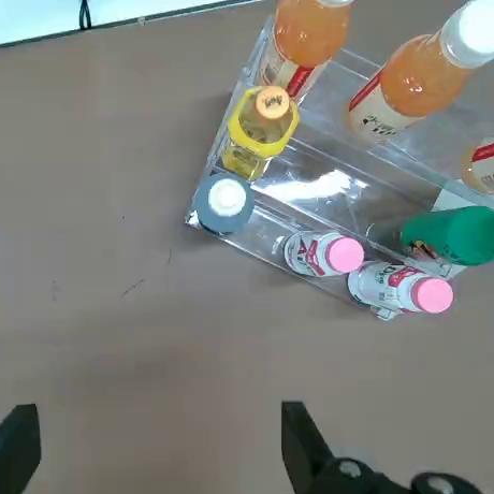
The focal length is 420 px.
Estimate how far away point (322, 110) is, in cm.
45.9
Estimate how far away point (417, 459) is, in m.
0.662
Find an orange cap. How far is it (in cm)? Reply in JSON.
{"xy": [273, 102], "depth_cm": 34.7}
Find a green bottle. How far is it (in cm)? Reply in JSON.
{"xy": [473, 235], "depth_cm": 42.0}
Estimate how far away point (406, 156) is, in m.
0.463
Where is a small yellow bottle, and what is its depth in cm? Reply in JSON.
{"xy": [263, 122], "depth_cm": 36.0}
